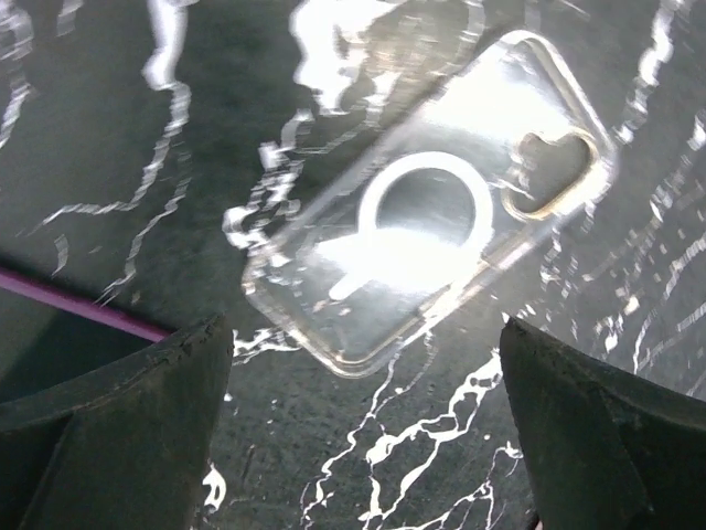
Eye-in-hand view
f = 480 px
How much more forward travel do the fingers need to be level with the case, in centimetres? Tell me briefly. It's 6.2 centimeters.
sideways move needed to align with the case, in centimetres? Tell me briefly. Close to 2.3 centimeters right.
